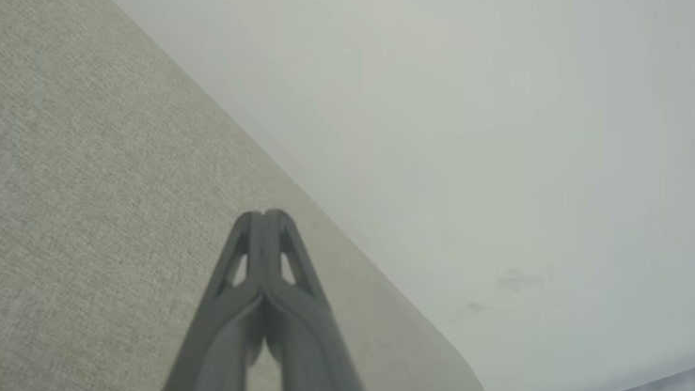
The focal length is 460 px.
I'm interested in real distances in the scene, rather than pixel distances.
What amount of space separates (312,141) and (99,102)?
421 millimetres

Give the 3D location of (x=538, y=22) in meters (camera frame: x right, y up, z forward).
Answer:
(0.233, 0.215, 0.599)

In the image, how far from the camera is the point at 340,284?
407 millimetres

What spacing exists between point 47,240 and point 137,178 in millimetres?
75

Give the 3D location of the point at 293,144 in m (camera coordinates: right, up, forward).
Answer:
(-0.078, 0.074, 0.661)

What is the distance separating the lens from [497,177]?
73.4 cm

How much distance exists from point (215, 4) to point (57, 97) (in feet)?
1.188

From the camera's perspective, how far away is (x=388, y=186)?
2.377ft

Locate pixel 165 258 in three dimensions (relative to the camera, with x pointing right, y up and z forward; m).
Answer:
(-0.096, -0.033, 0.235)

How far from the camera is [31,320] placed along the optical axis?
0.517ft

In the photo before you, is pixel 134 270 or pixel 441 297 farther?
pixel 441 297

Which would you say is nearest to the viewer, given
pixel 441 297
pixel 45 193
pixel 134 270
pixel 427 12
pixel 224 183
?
pixel 45 193

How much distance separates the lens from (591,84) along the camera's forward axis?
0.658 m

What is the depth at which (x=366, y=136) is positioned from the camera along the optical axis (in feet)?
2.189

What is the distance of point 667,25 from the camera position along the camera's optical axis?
2.038 ft

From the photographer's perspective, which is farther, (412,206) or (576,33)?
(412,206)

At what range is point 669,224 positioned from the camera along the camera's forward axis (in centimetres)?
82.3

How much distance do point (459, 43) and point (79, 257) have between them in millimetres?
535

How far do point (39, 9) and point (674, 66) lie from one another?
736 mm

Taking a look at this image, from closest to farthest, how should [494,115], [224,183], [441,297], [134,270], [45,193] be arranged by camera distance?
[45,193] < [134,270] < [224,183] < [494,115] < [441,297]

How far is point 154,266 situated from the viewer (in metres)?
0.224

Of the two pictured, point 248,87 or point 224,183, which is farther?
point 248,87
